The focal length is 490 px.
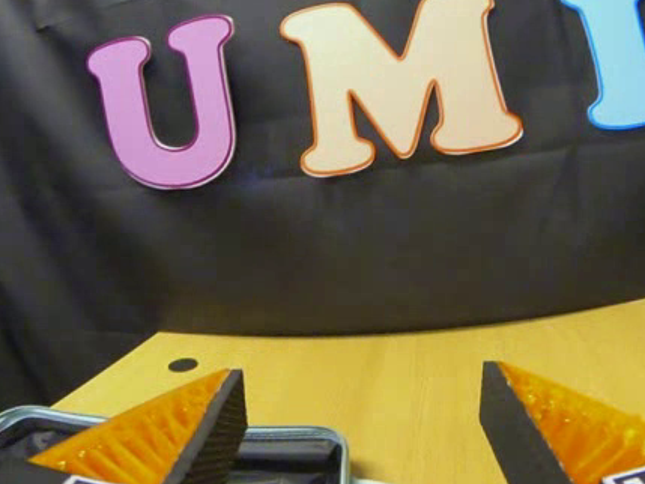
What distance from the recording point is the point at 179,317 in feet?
3.083

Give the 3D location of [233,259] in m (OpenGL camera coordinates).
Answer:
(-0.160, -0.038, -0.856)

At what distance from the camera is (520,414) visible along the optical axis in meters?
0.120

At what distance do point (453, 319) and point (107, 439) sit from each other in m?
0.778

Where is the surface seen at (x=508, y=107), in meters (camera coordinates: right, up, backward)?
(0.303, 0.241, -0.706)

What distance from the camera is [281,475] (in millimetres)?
496

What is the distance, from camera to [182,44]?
0.738 metres

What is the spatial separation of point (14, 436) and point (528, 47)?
1.050 meters

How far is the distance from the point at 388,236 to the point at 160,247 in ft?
1.394

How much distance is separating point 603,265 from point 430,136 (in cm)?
40.8

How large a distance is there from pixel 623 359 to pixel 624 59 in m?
0.561

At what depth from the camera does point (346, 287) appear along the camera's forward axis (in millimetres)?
839

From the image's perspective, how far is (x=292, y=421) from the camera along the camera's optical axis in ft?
2.102

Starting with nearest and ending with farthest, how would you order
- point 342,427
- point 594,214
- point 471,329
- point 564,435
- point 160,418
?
point 564,435 < point 160,418 < point 342,427 < point 594,214 < point 471,329

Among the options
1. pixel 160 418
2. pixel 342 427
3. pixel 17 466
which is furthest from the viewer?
pixel 342 427

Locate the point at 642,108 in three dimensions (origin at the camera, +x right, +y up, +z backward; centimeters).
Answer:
(54.3, 23.6, -65.1)

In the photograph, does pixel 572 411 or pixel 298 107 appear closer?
pixel 572 411

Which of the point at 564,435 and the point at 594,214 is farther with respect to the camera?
the point at 594,214

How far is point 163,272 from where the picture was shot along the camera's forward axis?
893mm

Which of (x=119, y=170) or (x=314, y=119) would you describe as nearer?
(x=314, y=119)

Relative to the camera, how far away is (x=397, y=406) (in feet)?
2.092

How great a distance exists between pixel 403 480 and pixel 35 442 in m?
0.483

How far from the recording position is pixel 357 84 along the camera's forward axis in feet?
2.399
